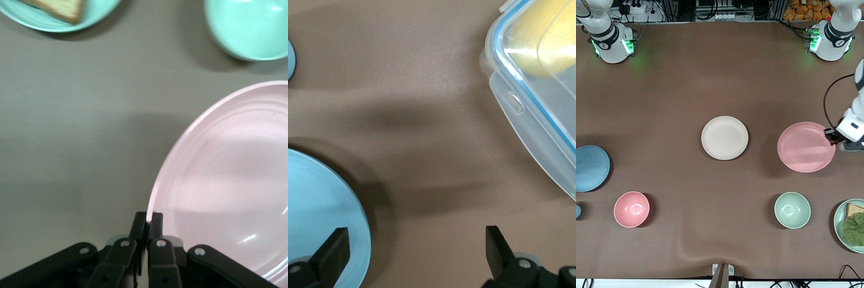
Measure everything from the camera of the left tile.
<question>What is the depth value of the pink plate at (257, 186), in centimeters?</question>
<answer>18 centimetres</answer>
<question>Not the pixel distance, the real one: how far is the pink plate at (257, 186) from the surface at (221, 236), in centimeters?</question>
<answer>5 centimetres</answer>
<question>How far is the surface at (221, 236) from where the picture was taken, in centimeters?</question>
<answer>18 centimetres</answer>
<question>Estimate depth: the surface at (10, 17). (Unit: centimeters)</question>
<answer>31 centimetres</answer>
<question>Judging from the image, how far is the surface at (197, 81) from the surface at (89, 178), in centimeters?</question>
<answer>21 centimetres</answer>
<question>What is the distance between the camera and the surface at (197, 81), in centimeters?</question>
<answer>32 centimetres</answer>
<question>The surface at (200, 223) is it farther from camera than the surface at (229, 87)? Return a boolean.</question>
<answer>False</answer>
